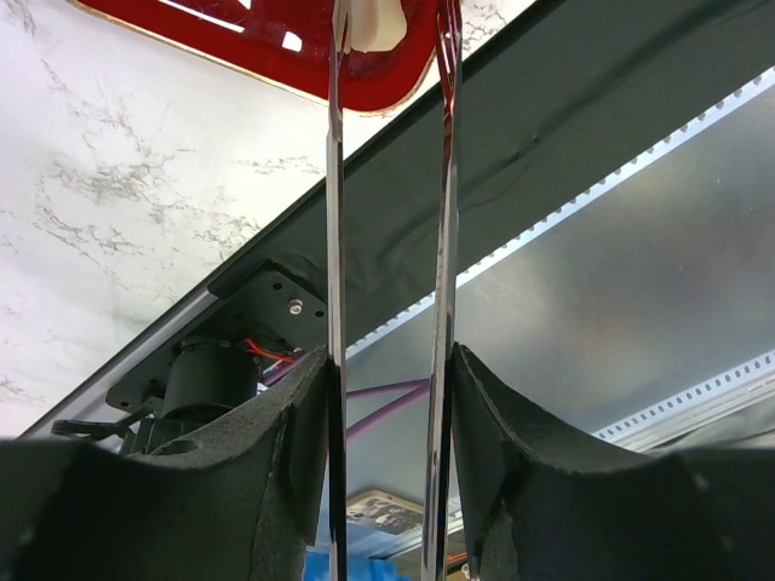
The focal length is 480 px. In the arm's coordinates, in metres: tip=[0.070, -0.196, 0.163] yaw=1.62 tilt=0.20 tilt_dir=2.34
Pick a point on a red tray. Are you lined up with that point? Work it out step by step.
Red tray: pixel (240, 36)
Spot straight below the gripper: (347, 136)
Error right in the picture ≈ -0.046 m
Error up in the picture ≈ 0.054 m
Picture right, in the arm's axes = (cos(yaw), sin(yaw)) = (cos(1.62), sin(1.62)) = (-0.049, 0.999)
Picture up, in the arm's axes = (-sin(yaw), cos(yaw)) = (-0.999, -0.049)
Move = error right * picture right + error up * picture up = -0.046 * (-0.049, 0.999) + 0.054 * (-0.999, -0.049) = (-0.052, -0.049) m
Target = tip + move = (0.070, -0.196) + (-0.052, -0.049) = (0.018, -0.245) m
Length of the move = sqrt((-0.052)^2 + (-0.049)^2) = 0.071 m
Lined up (within 0.02 m)? 0.071 >= 0.02, so no
